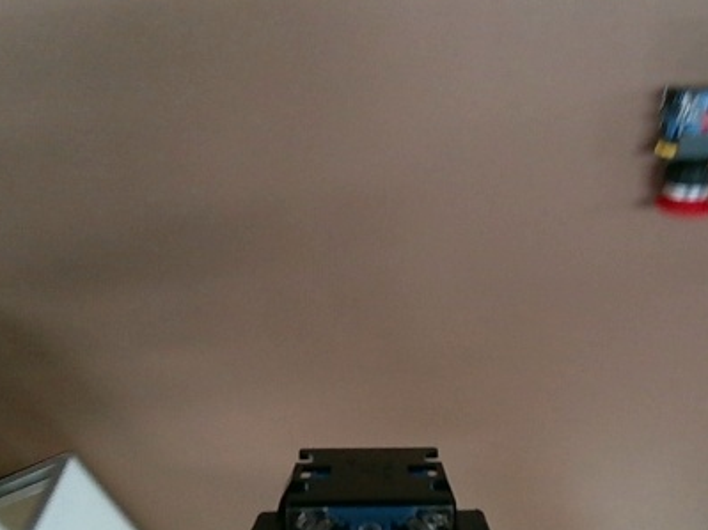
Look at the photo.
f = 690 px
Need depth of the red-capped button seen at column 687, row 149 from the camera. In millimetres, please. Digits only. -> 396
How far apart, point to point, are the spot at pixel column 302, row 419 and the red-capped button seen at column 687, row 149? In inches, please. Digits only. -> 12.6
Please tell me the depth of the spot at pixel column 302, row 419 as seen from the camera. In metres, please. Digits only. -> 0.508
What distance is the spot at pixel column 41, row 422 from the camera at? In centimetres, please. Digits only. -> 50.4
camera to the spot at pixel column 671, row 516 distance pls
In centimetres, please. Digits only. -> 56.3
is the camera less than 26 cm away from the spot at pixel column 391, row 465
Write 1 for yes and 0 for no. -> 1
